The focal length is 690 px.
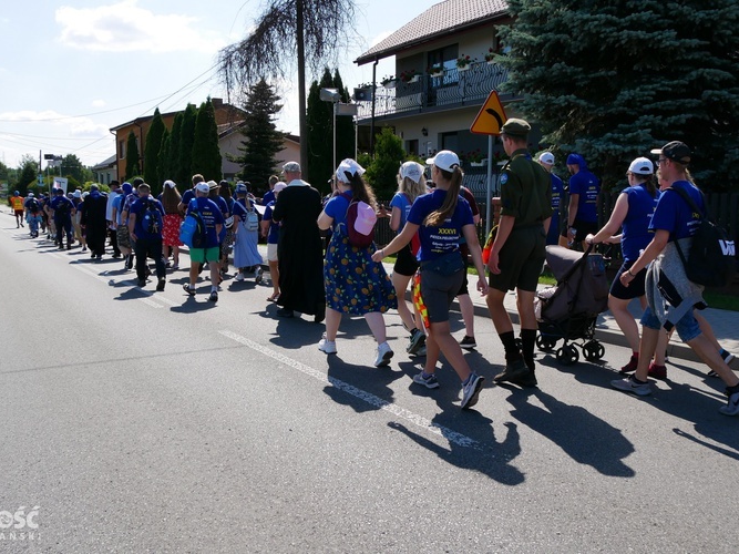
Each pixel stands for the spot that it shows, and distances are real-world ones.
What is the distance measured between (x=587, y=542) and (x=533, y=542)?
0.83ft

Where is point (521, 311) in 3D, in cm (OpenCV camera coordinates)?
(132, 30, 601)

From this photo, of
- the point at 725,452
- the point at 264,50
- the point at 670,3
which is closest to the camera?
the point at 725,452

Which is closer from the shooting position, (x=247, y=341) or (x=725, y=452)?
(x=725, y=452)

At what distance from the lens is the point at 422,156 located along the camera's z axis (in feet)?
85.0

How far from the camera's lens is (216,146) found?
4548 cm

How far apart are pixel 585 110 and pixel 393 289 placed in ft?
25.7

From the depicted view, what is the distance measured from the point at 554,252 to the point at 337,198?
221cm

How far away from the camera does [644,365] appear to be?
5.57 m

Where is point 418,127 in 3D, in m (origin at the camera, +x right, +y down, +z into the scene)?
(2.06, -6.30, 29.27)

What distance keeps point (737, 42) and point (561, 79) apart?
10.0 ft

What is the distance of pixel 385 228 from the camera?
20526 mm

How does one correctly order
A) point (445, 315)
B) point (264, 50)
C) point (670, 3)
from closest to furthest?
point (445, 315), point (670, 3), point (264, 50)

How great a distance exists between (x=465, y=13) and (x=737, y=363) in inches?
888

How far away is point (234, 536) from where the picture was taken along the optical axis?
3.28m

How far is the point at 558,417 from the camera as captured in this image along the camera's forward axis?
5.07 metres

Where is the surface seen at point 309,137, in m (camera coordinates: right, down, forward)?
(-3.10, -7.21, 36.01)

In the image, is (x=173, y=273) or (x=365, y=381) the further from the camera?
(x=173, y=273)

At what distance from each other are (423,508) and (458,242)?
7.82 feet

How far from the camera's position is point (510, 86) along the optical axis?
46.0 feet

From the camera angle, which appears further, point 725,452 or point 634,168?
point 634,168

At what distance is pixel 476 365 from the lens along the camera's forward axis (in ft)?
22.0

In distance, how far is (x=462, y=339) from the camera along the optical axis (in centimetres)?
765
